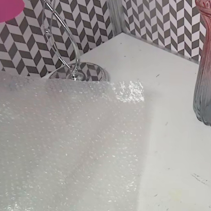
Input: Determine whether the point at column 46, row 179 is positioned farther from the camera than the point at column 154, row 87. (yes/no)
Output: no
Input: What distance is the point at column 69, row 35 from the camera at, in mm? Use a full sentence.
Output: In this image, the depth of the point at column 69, row 35 is roughly 811 millimeters.
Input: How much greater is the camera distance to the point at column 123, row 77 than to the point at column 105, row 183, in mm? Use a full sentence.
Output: The depth of the point at column 123, row 77 minus the depth of the point at column 105, row 183 comes out to 242 millimeters.
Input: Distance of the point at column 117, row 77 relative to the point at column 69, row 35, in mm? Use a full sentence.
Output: The direct distance between the point at column 69, row 35 and the point at column 117, row 77 works out to 186 millimeters.
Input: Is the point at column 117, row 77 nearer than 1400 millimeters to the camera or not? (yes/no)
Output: yes
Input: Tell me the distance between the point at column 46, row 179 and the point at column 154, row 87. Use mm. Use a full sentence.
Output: The point at column 46, row 179 and the point at column 154, row 87 sit about 329 millimeters from each other.
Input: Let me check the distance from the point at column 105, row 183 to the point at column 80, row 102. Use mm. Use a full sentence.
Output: The point at column 105, row 183 and the point at column 80, row 102 sit about 239 millimeters from each other.
